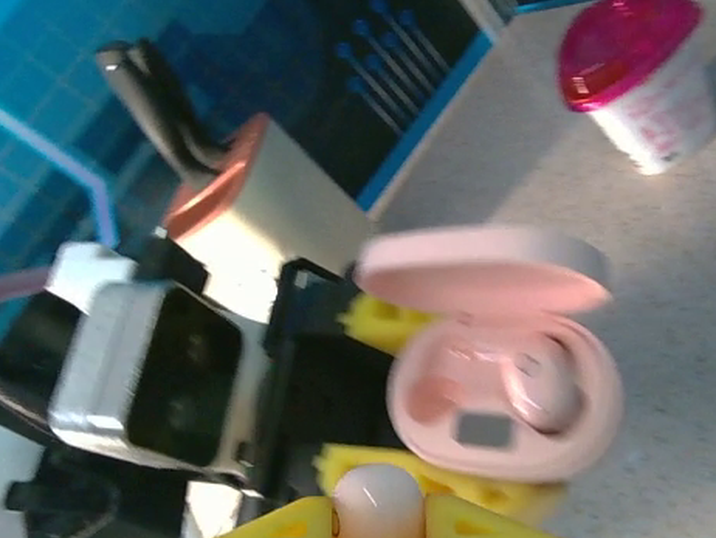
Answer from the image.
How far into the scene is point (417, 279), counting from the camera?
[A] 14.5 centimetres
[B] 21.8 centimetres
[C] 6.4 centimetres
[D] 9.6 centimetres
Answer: A
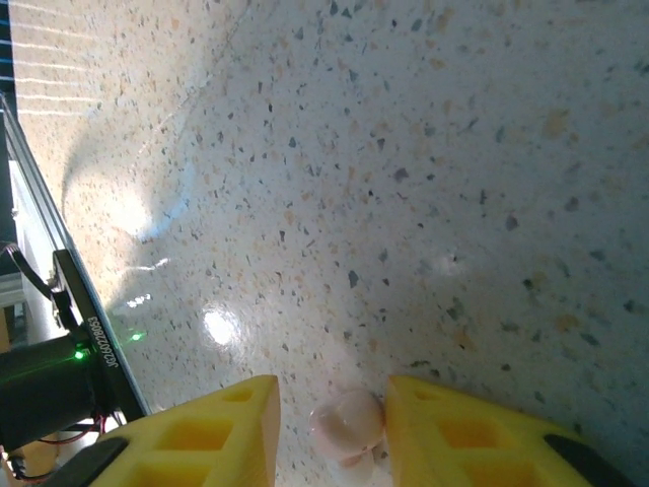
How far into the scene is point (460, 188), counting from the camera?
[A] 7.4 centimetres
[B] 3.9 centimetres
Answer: A
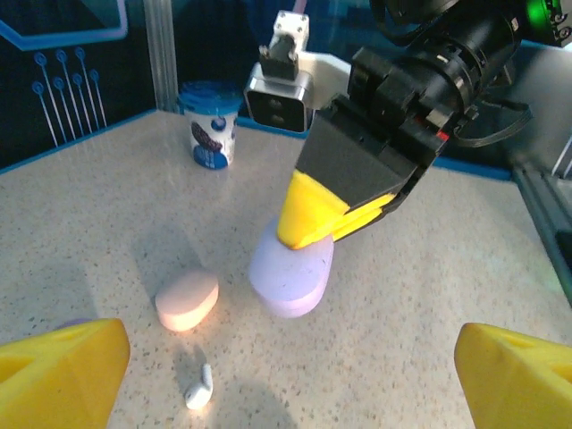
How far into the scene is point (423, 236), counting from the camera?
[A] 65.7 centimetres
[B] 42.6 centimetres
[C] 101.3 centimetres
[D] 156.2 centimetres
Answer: B
